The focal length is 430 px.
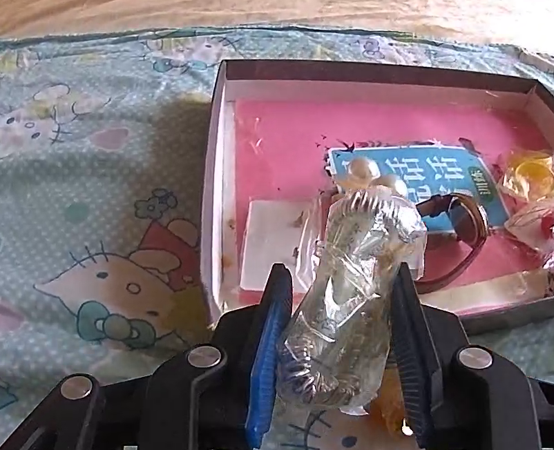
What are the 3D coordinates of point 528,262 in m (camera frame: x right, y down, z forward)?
(0.161, 0.028, 0.241)

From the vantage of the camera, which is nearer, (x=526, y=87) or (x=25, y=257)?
(x=25, y=257)

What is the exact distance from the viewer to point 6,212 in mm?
251

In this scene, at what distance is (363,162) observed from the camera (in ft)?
0.805

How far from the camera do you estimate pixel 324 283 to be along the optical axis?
0.361 feet

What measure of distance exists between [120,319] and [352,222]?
0.463 feet

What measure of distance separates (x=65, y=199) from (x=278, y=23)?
1.023 ft

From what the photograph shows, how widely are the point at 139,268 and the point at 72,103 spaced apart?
0.176 metres

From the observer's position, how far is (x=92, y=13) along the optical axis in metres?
0.452

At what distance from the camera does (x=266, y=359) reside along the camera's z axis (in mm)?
84

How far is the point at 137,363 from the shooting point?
0.624 ft

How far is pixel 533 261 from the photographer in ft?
0.794

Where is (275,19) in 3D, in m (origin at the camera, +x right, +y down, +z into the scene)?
(-0.007, -0.234, 0.449)

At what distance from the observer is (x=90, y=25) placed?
0.428 m

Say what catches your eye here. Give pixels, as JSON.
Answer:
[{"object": "clear plastic bag", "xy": [359, 247]}]

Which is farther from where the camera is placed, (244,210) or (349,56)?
(349,56)

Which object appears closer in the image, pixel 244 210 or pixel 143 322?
pixel 143 322

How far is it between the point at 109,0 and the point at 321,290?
1.764ft
